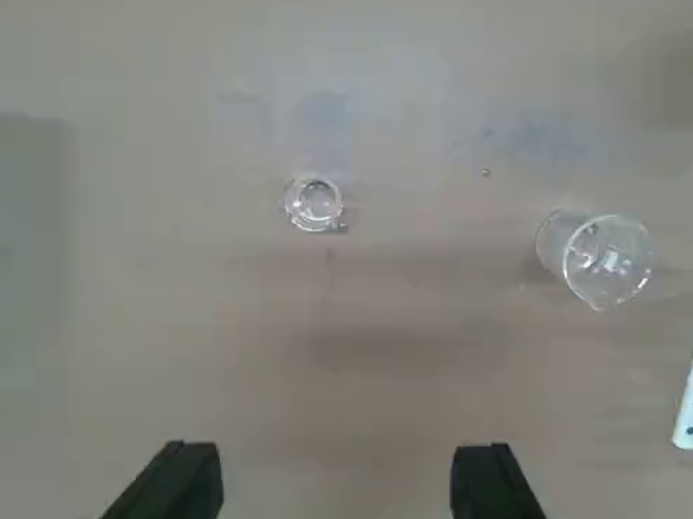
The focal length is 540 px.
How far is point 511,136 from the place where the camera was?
522 mm

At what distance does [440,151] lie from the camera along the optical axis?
1.734 feet

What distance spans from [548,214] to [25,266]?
53.4 centimetres

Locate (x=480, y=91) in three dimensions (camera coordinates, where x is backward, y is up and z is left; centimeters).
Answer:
(-51.7, 16.0, -12.9)

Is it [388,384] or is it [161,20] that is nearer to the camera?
[161,20]

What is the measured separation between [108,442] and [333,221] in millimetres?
352

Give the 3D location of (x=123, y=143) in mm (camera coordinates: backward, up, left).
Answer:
(-542, 112, 216)

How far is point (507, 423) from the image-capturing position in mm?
576

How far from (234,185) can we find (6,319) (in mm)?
284

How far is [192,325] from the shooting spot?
0.572m

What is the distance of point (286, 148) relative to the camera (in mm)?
535

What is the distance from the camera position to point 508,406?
1.879 feet

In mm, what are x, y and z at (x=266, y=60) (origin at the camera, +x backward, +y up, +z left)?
(-522, 187, 74)

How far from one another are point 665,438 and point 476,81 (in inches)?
17.21

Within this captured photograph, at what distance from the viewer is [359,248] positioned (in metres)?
0.550

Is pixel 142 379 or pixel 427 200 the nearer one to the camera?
pixel 427 200

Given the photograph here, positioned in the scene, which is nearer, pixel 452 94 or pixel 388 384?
pixel 452 94

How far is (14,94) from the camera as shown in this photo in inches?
21.22

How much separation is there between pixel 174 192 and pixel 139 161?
0.044 metres

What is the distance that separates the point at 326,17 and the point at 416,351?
339mm

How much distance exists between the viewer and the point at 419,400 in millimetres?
576
